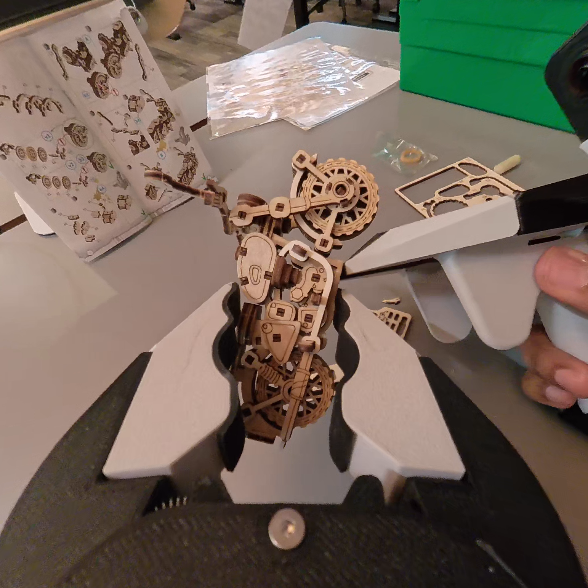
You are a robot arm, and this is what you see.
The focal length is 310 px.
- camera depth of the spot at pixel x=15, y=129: 27.4 cm.
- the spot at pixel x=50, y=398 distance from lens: 23.2 cm.
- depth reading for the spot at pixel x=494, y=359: 20.1 cm.
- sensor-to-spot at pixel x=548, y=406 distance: 17.8 cm.
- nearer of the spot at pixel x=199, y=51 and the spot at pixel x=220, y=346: The spot at pixel x=220, y=346.
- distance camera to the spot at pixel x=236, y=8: 385.6 cm.
